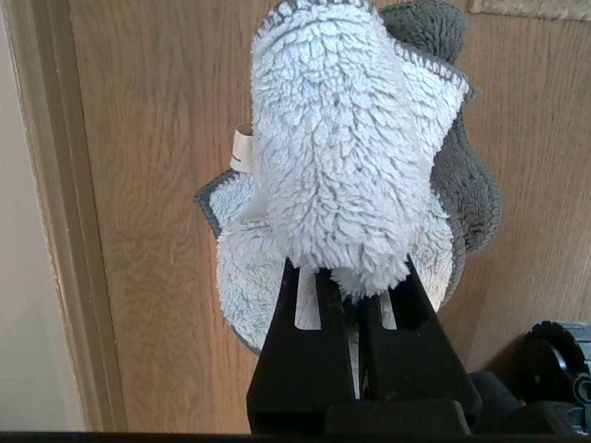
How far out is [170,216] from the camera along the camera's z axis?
486 millimetres

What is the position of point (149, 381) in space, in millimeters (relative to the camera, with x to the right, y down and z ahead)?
(-212, 233, 585)

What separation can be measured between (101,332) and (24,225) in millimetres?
191

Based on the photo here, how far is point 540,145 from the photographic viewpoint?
44.1 cm

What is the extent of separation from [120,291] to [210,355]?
0.493 feet

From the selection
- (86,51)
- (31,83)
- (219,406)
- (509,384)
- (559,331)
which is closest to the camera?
(31,83)

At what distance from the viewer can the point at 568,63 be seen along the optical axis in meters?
0.408

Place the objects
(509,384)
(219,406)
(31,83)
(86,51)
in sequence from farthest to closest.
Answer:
(219,406), (509,384), (86,51), (31,83)

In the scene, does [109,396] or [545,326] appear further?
[109,396]

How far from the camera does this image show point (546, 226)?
47.7 cm

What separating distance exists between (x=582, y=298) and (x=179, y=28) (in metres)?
0.583

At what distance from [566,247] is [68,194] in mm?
579

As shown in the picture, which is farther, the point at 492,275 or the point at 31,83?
the point at 492,275

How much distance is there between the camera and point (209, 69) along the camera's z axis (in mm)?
422

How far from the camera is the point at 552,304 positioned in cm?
51.8

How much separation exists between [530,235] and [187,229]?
41.9 cm

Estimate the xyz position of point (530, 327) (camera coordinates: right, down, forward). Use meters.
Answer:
(0.319, 0.143, 0.531)

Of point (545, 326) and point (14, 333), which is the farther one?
point (545, 326)

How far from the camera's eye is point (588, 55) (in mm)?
404

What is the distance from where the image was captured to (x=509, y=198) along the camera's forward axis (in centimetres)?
46.6

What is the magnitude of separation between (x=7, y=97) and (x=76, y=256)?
0.177 meters

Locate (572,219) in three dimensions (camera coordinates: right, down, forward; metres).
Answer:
(0.333, -0.002, 0.473)

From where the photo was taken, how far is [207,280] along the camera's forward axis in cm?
51.9
